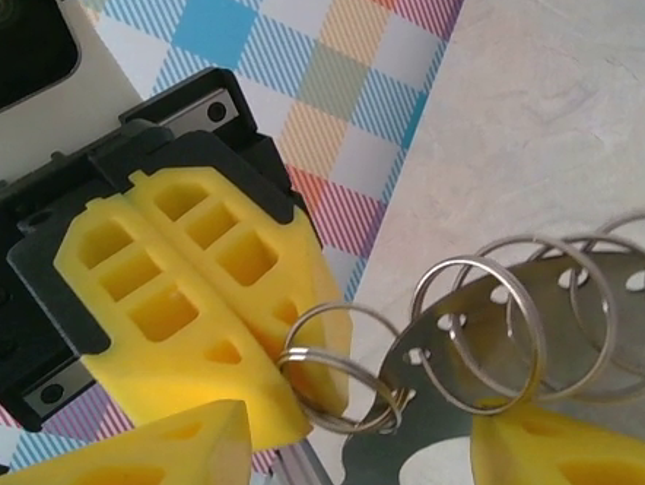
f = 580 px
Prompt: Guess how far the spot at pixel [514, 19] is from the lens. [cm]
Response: Somewhere near 63.0 cm.

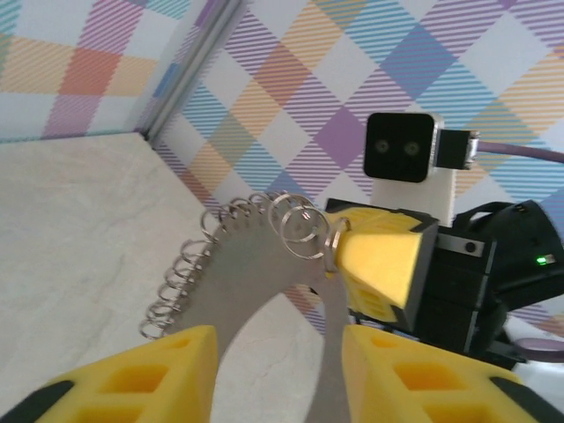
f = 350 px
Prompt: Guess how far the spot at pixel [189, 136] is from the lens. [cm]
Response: Somewhere near 79.8 cm.

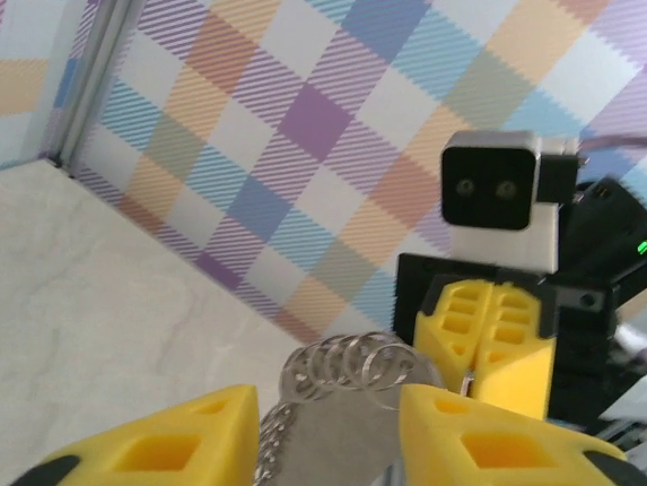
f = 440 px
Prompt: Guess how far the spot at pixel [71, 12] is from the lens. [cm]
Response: Somewhere near 60.6 cm.

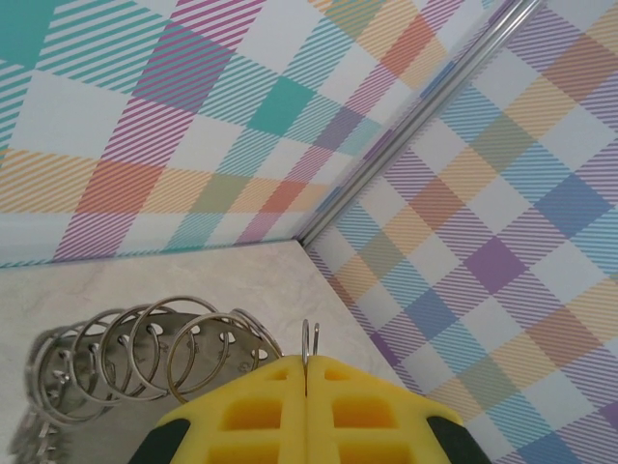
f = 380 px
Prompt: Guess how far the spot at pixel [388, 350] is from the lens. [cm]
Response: Somewhere near 90.7 cm.

